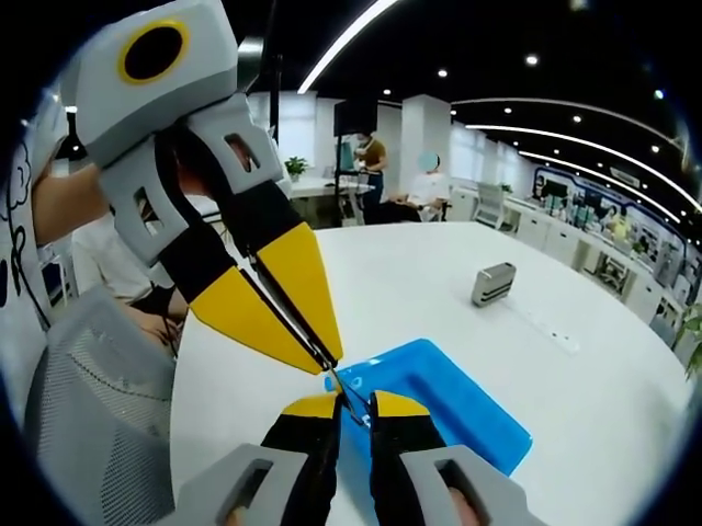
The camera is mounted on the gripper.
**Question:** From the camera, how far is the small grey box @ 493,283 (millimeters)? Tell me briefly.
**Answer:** Depth: 369 mm.

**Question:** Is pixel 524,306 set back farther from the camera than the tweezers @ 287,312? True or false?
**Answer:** True

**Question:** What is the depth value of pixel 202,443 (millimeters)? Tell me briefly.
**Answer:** 152 mm.

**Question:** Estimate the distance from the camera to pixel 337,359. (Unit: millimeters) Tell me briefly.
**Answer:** Close to 77 mm.

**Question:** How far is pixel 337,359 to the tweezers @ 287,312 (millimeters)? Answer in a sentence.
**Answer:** I'd say 24 mm.

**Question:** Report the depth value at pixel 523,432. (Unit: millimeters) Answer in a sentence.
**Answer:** It's roughly 125 mm from the lens.

